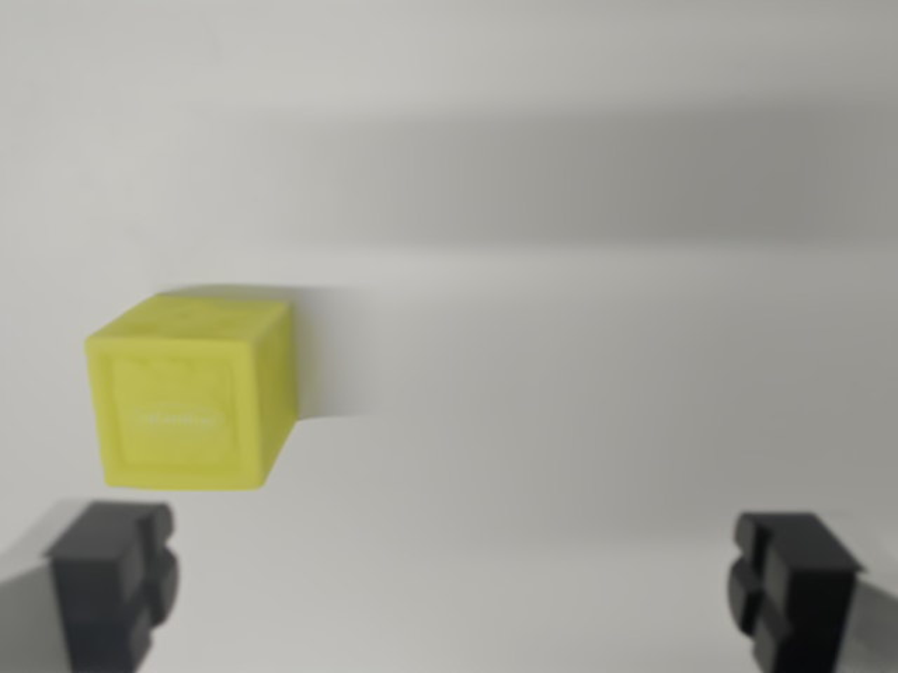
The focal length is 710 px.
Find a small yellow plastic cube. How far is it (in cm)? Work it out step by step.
Location: (191, 372)
Edge pixels: (93, 391), (295, 391)
Apparent size = 295 - 93 = 202 px
Real size ~ 7.1 cm
Distance from the camera = focal length * real size / apparent size = 710 * 7.1 / 202 = 25.0 cm
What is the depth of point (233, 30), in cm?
25.2
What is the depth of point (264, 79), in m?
0.257
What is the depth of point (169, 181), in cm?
26.8
